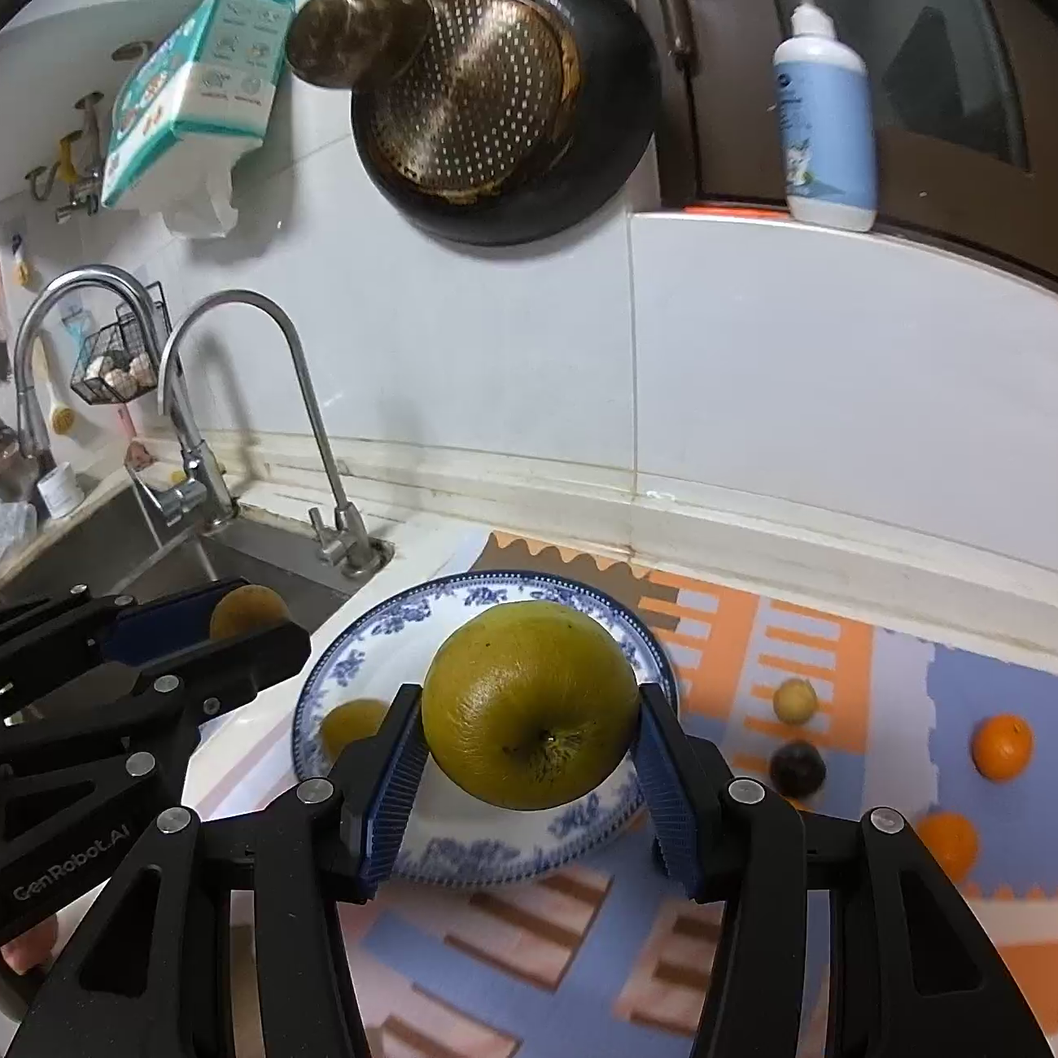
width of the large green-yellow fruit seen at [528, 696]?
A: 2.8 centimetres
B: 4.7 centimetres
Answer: B
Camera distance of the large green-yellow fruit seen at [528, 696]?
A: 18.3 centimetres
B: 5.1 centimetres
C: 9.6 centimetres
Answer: C
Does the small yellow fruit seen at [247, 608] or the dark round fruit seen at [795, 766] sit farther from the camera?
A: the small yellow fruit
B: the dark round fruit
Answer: B
